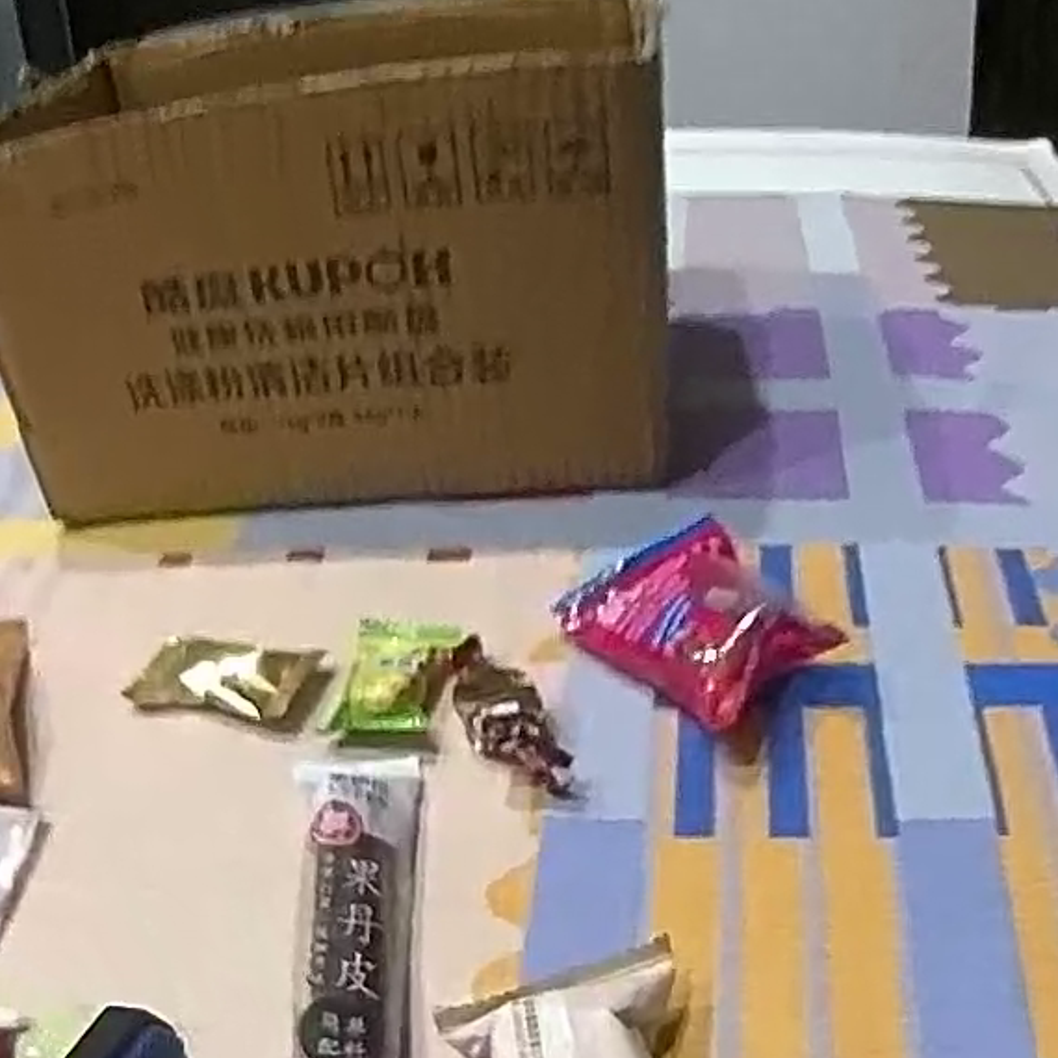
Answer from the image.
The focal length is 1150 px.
- Centered and lined up on top of the long black bar, would the open cardboard box located at <329, 262> extend past both ends of it?
- yes
- If this photo were flipped horizontally, which side would the long black bar be on, left or right?
- right
- A slot cut to match the width of the open cardboard box located at <329, 262> is used for the pink bag located at <691, 633>. Is the slot too wide or too narrow for it?
- too wide
